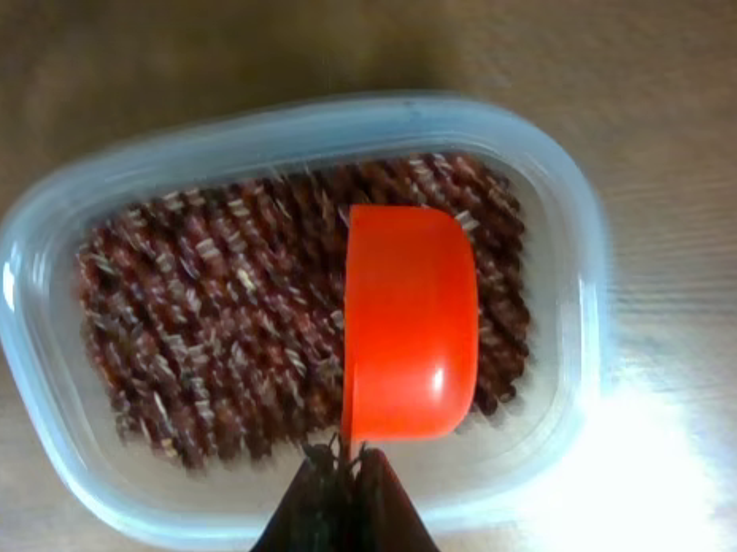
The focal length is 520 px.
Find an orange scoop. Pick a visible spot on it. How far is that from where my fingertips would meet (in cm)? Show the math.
Where the fingertips would meet: pixel (353, 473), depth ~ 9.5 cm
Orange scoop: pixel (410, 268), depth ~ 10.3 cm
Ahead = object depth - fingertip depth = 10.3 - 9.5 = 0.8 cm
Right of the fingertips ~ 1.1 cm
Down from the fingertips ~ -3.8 cm
Straight-line distance = sqrt(ahead**2 + right**2 + down**2) = sqrt(0.8**2 + 1.1**2 + (-3.8)**2) = 4.0 cm
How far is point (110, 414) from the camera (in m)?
0.16
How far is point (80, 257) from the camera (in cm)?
15.0
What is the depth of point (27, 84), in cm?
19.0
